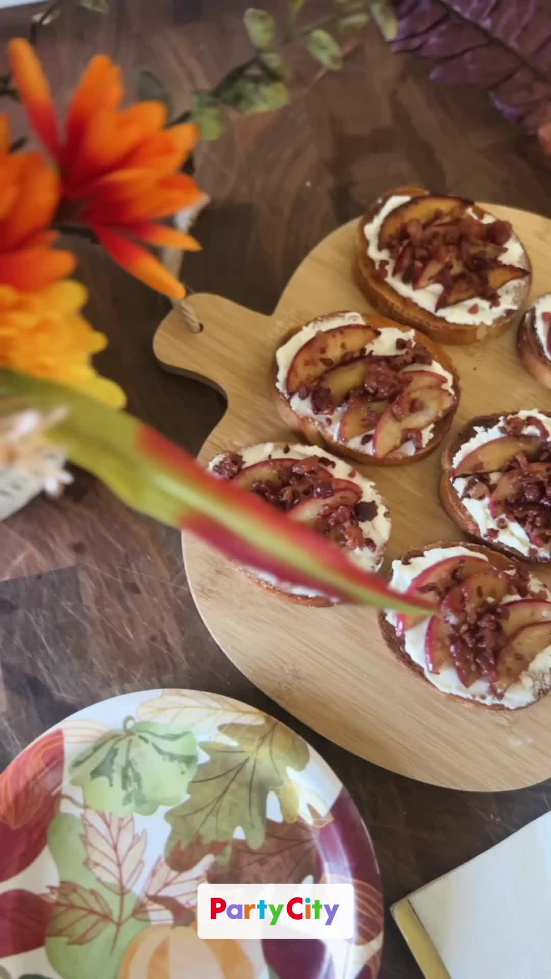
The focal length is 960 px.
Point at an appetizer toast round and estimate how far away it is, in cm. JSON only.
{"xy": [366, 387], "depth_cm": 38.2}
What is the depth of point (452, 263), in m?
0.402
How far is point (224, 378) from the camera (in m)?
0.395
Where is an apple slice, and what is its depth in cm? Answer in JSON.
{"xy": [474, 286], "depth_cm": 40.2}
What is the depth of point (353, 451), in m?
0.384
